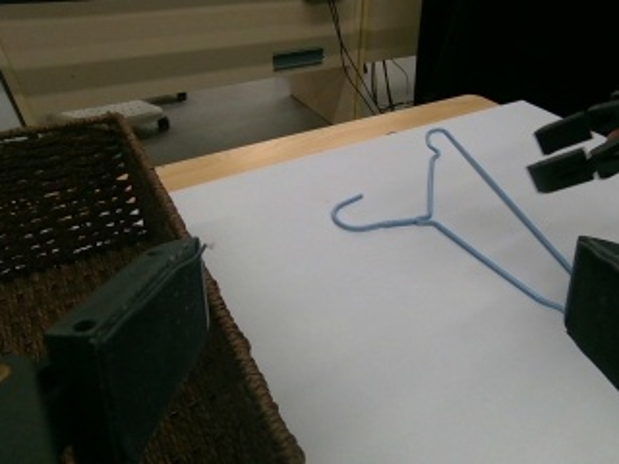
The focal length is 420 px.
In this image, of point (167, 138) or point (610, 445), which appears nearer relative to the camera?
point (610, 445)

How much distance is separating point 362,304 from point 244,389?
0.647ft

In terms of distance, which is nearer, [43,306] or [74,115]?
[43,306]

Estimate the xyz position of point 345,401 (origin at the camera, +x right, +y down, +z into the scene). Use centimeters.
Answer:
(2.4, 11.0, 27.2)

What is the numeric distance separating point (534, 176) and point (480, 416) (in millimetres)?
172

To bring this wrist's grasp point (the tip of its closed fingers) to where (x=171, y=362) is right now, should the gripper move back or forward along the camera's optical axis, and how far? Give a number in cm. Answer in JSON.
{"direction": "back", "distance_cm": 3.2}

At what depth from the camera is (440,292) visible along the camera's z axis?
0.35m

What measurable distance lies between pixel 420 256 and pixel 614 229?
0.22m

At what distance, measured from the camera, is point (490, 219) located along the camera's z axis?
425 millimetres

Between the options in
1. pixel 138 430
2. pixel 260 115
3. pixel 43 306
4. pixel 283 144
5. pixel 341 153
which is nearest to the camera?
pixel 138 430

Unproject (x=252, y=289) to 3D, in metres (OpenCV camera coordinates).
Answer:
(-0.046, 0.047, 0.351)

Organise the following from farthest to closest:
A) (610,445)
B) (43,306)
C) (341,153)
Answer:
1. (341,153)
2. (43,306)
3. (610,445)

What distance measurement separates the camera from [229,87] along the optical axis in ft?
7.44

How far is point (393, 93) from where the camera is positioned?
6.577 feet

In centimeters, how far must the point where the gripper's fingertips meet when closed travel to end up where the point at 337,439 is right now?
18.4

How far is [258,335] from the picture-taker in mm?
314

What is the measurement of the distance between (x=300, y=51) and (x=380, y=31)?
343mm

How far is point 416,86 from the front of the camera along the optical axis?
62.72 inches

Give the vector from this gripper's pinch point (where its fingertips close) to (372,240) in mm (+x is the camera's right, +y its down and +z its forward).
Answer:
(42, 1, 287)

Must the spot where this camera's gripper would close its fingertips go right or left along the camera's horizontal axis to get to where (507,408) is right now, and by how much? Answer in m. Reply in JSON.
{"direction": "right", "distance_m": 0.112}

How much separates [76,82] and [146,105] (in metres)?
0.56

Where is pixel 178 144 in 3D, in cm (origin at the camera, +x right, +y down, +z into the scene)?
(-53.4, -36.4, 178.2)

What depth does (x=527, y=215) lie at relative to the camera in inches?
16.98

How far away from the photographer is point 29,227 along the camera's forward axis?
344mm

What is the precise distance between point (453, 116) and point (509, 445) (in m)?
0.53

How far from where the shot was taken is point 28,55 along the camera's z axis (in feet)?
3.89

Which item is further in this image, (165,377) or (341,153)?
(341,153)
